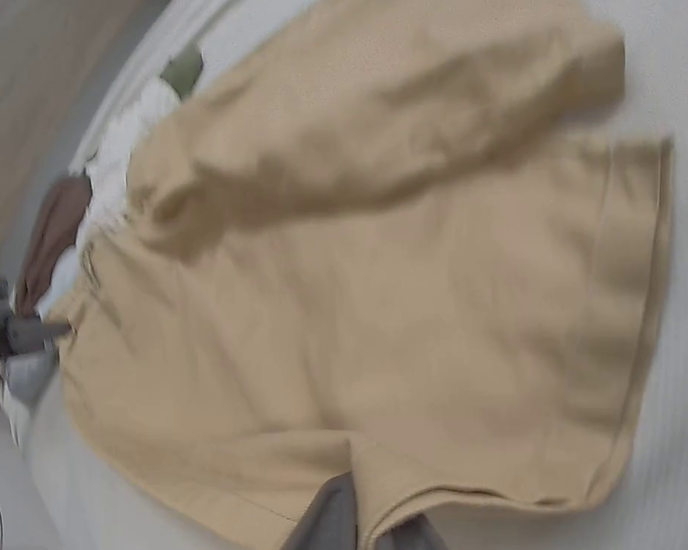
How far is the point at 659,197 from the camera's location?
0.369 feet

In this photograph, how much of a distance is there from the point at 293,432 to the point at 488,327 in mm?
92

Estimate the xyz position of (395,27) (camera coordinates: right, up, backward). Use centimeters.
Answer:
(3.0, 15.0, -20.9)

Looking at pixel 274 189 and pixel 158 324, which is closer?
pixel 274 189

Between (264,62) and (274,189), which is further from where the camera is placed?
(264,62)

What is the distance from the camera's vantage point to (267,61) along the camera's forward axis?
28.9 cm

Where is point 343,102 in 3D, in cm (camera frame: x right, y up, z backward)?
(-0.1, 8.7, -18.6)

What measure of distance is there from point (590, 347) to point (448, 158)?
96 mm

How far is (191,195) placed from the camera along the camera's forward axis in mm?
257

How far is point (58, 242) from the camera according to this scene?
49.8 cm

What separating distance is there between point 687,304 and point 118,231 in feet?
1.388

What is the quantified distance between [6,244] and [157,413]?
927 mm

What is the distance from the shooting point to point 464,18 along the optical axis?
0.184 m

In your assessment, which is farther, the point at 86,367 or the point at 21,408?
the point at 21,408

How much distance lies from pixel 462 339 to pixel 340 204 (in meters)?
0.092

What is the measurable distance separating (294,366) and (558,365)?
0.115 m

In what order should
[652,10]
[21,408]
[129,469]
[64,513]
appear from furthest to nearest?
[21,408], [64,513], [129,469], [652,10]

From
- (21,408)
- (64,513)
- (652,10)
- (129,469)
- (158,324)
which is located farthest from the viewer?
(21,408)

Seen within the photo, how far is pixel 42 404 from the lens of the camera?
1.474 feet

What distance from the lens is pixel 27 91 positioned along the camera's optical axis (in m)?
0.784

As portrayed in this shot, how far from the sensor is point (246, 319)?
210 millimetres

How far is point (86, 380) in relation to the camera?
301 mm

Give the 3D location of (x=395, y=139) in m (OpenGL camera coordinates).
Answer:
(0.024, 0.063, -0.173)
